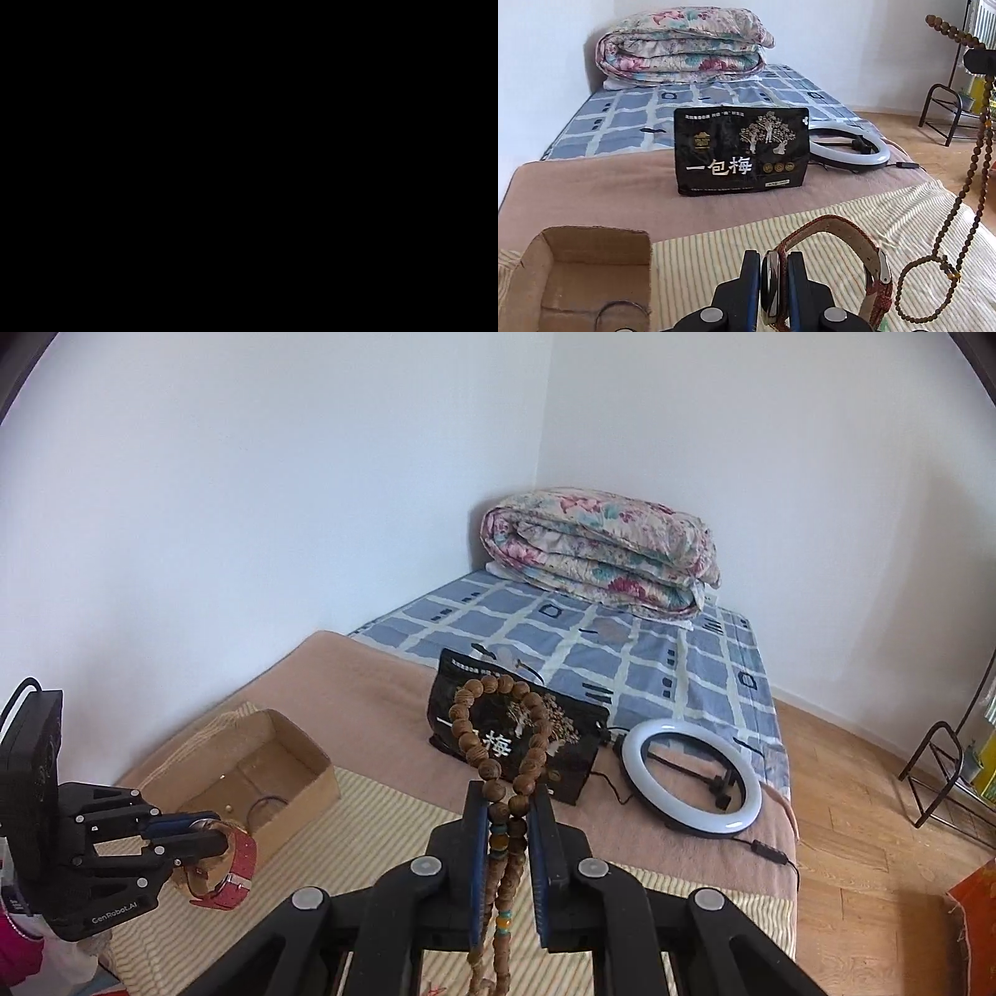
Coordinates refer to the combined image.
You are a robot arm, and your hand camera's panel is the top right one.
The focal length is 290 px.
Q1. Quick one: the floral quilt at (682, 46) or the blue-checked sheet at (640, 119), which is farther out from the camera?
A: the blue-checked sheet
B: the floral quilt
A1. B

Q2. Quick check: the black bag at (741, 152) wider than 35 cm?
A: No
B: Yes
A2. A

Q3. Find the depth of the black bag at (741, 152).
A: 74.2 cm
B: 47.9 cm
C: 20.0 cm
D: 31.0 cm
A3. B

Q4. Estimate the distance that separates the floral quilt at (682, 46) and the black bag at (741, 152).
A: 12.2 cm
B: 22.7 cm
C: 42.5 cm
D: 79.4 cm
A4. D

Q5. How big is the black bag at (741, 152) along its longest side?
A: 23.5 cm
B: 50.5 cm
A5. A

